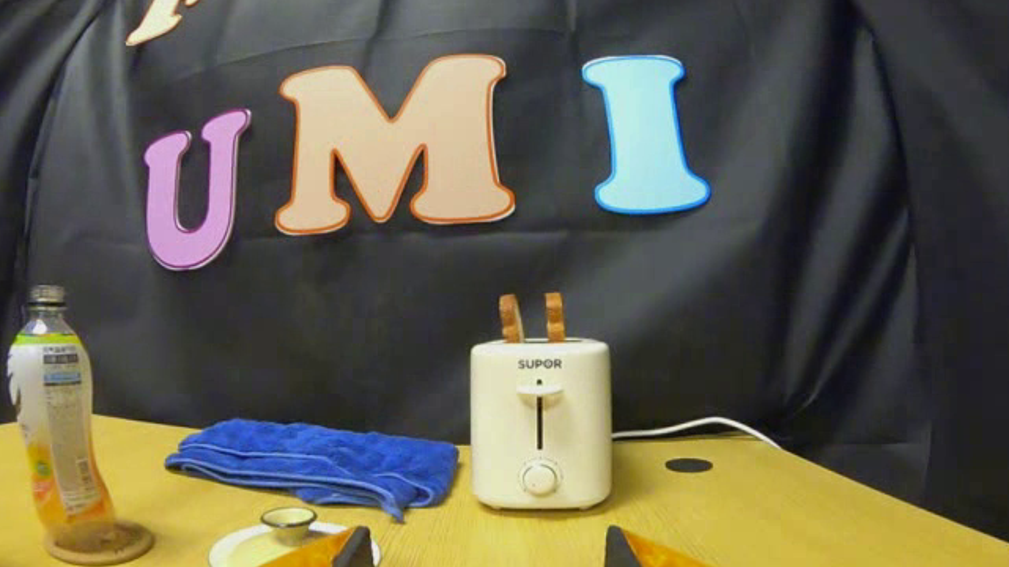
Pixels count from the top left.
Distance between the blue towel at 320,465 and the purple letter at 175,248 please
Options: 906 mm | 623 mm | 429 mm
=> 623 mm
